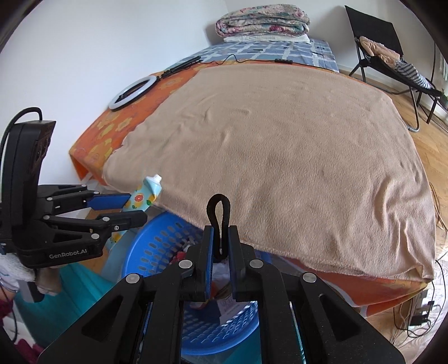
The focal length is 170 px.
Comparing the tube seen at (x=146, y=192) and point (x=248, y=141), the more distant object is point (x=248, y=141).
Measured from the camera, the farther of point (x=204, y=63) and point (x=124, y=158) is point (x=204, y=63).
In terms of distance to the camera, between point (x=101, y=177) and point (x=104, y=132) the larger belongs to point (x=104, y=132).
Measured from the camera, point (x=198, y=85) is 435 mm away.
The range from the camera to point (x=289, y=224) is 177 mm.
